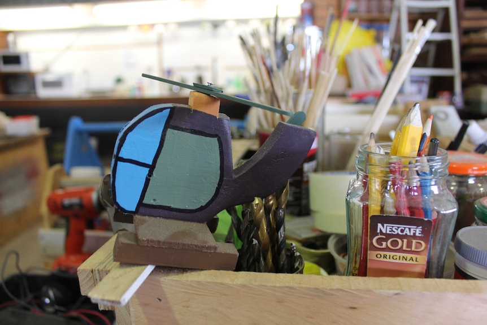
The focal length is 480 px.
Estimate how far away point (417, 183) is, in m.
0.470
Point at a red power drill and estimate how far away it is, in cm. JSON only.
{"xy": [75, 220], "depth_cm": 126.5}
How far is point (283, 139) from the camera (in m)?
0.471
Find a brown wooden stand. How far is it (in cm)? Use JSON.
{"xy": [173, 246], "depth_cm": 43.8}
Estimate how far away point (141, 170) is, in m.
0.454
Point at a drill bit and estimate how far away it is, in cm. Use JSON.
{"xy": [262, 232], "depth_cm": 50.1}
